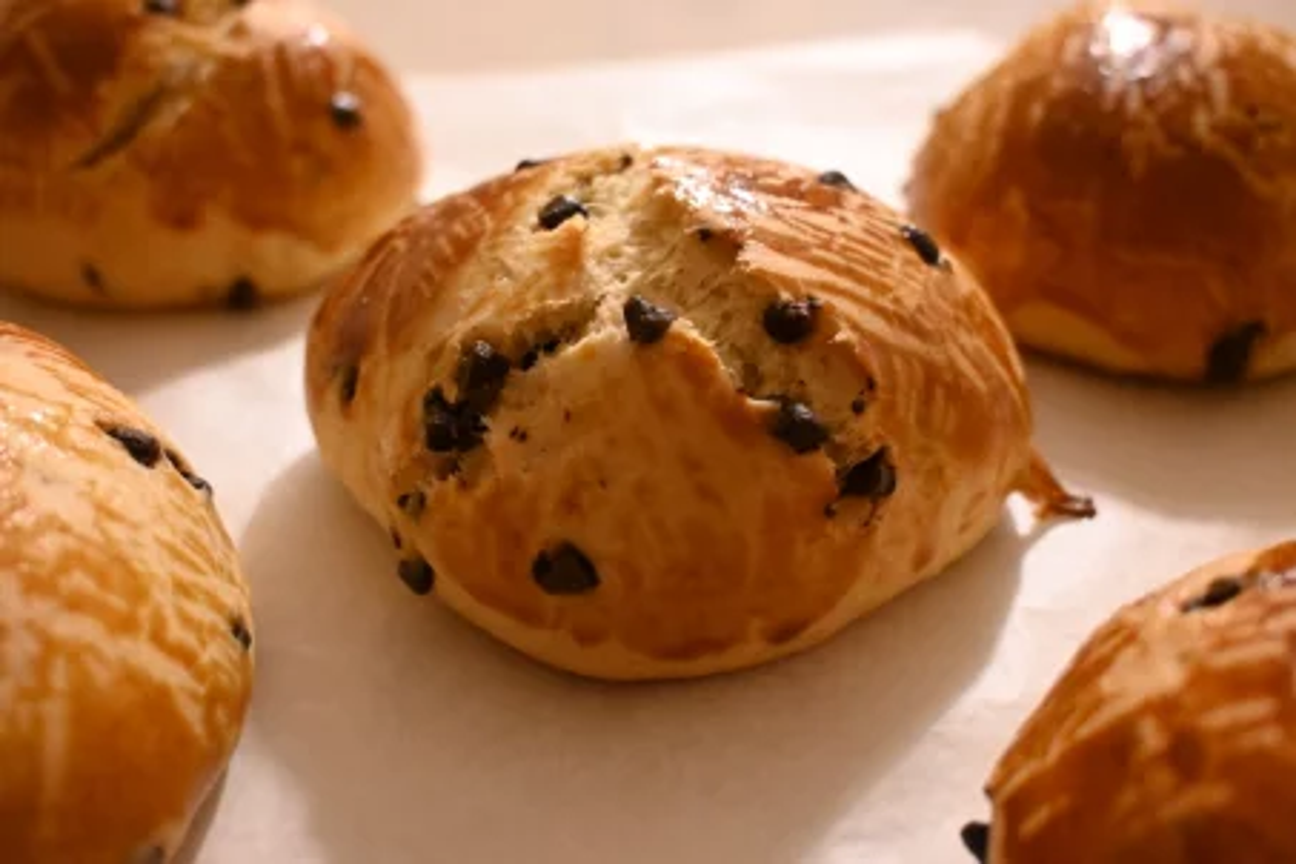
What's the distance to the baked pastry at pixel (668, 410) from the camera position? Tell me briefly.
Close to 28.1 centimetres.
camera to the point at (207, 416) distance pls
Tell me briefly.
Approximately 34.0 centimetres.
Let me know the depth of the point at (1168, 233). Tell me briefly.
Close to 33.5 centimetres.
